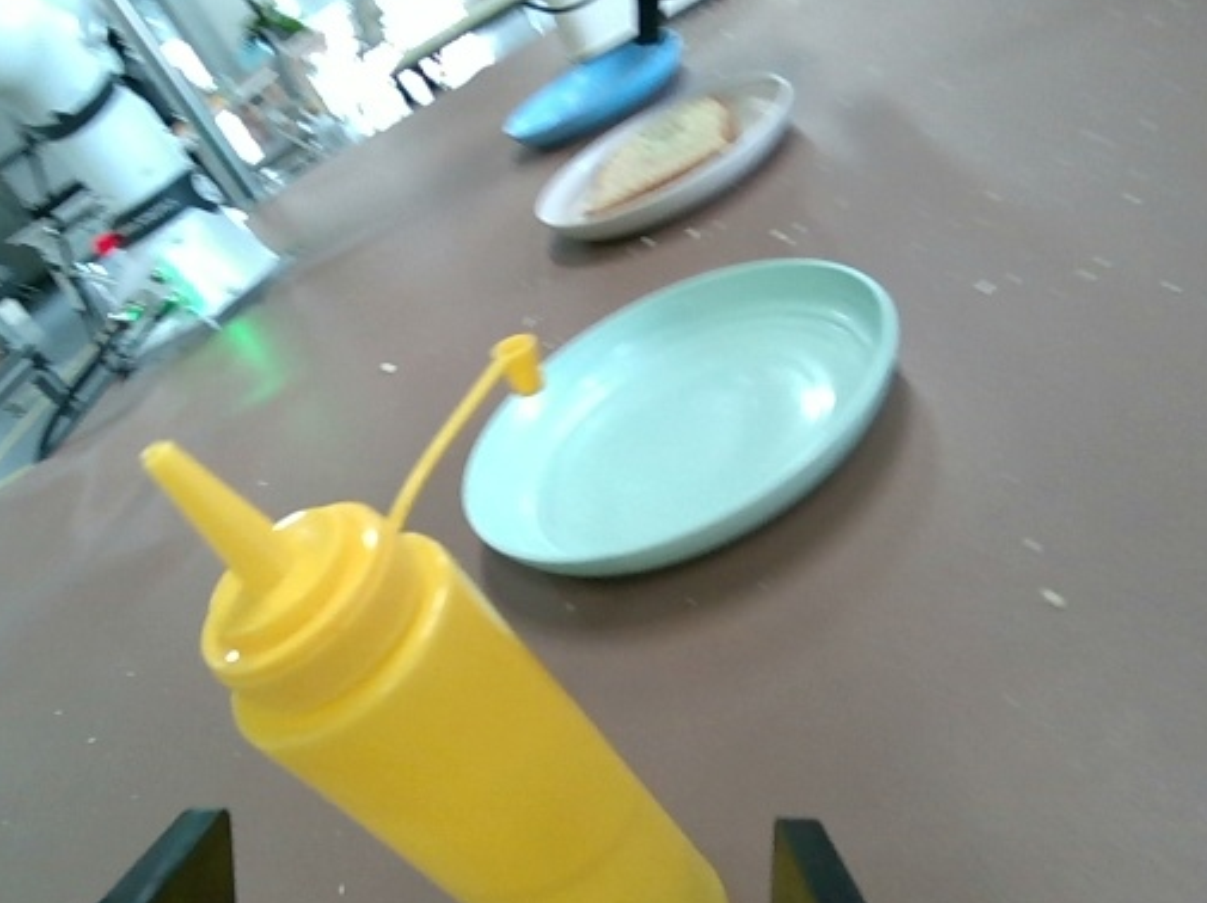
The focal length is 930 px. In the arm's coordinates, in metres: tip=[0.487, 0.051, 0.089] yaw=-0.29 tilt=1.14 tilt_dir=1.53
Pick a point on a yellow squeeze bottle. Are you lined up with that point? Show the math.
Yellow squeeze bottle: at (378, 677)
Spot straight below the gripper: (511, 837)
Offset right in the picture: about -0.002 m
Offset up in the picture: about 0.006 m
Picture right, in the arm's axes = (cos(yaw), sin(yaw)) = (cos(-0.29), sin(-0.29)) = (0.958, -0.286)
Picture up, in the arm's axes = (-sin(yaw), cos(yaw)) = (0.286, 0.958)
Move = offset right * picture right + offset up * picture up = -0.002 * (0.958, -0.286) + 0.006 * (0.286, 0.958) = (0.000, 0.006) m
New position = tip + move = (0.487, 0.051) + (0.000, 0.006) = (0.487, 0.057) m
Distance to move = sqrt(0.000^2 + 0.006^2) = 0.006 m
Lined up (within 0.02 m)? 0.006 < 0.02, so yes
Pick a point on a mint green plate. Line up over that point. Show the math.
Mint green plate: at (691, 414)
Spot straight below the gripper: (511, 837)
Offset right in the picture: about 0.028 m
Offset up in the picture: about 0.265 m
Picture right, in the arm's axes = (cos(yaw), sin(yaw)) = (cos(-0.29), sin(-0.29)) = (0.958, -0.286)
Picture up, in the arm's axes = (-sin(yaw), cos(yaw)) = (0.286, 0.958)
Move = offset right * picture right + offset up * picture up = 0.028 * (0.958, -0.286) + 0.265 * (0.286, 0.958) = (0.103, 0.246) m
New position = tip + move = (0.487, 0.051) + (0.103, 0.246) = (0.590, 0.297) m
Distance to move = sqrt(0.103^2 + 0.246^2) = 0.267 m
Lined up before moving (within 0.02 m)? 0.267 >= 0.02, so no
